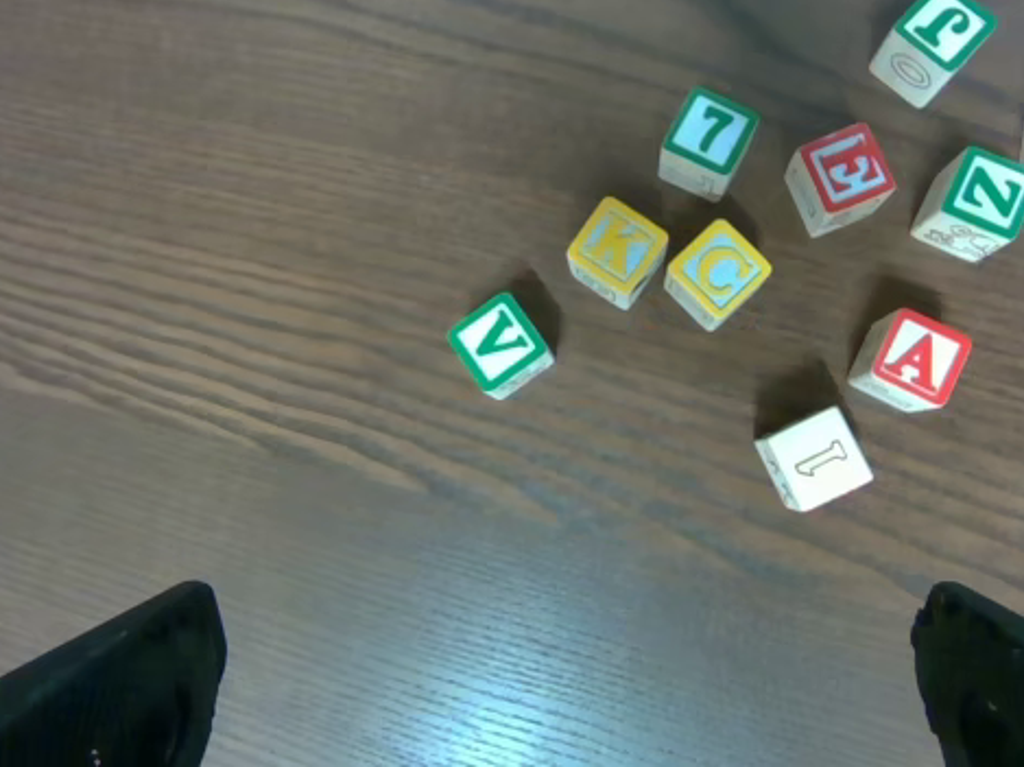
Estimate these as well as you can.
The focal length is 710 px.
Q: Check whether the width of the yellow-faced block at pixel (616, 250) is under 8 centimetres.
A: yep
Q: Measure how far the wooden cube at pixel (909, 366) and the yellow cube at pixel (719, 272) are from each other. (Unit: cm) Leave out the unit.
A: 7.8
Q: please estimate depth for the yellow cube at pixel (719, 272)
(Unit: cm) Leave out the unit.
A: 27.1
